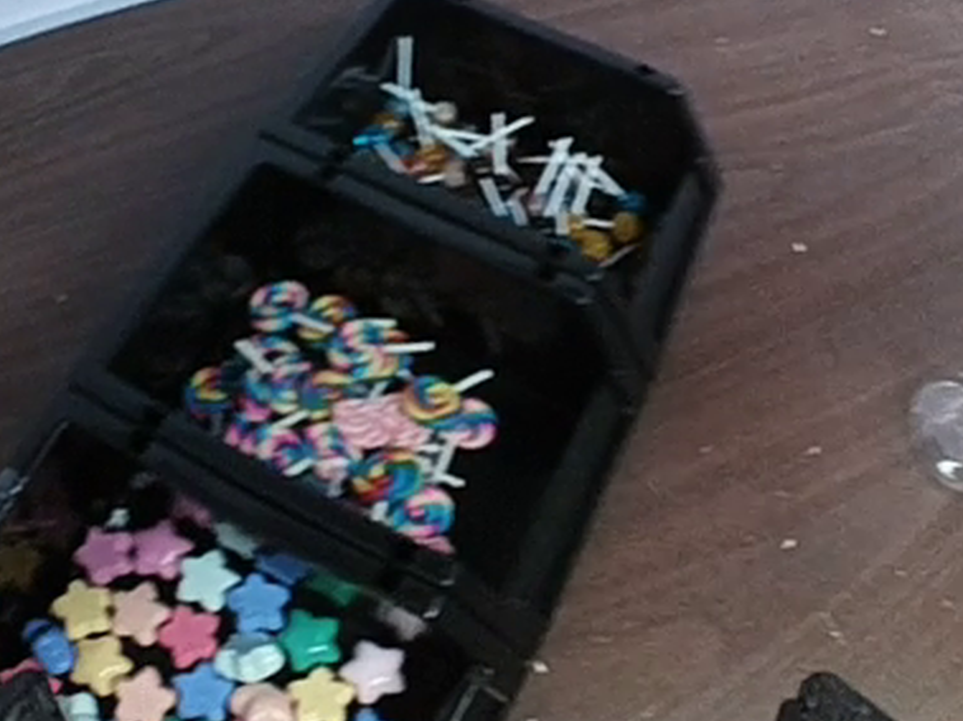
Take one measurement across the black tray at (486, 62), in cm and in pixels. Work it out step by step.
True size ≈ 18.0 cm
Edges: (348, 31), (694, 249)
Apparent size = √((694 - 348)² + (249 - 31)²) = 409 px
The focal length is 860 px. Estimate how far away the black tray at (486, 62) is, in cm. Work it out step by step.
Distance from the camera = focal length · true size / apparent size = 860 · 18.0 / 409 = 37.8 cm
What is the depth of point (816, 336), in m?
0.389
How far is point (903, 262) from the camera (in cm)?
41.8
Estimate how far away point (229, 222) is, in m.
0.315
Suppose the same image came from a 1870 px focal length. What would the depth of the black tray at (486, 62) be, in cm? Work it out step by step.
Distance from the camera = focal length · true size / apparent size = 1870 · 18.0 / 409 = 82.3 cm
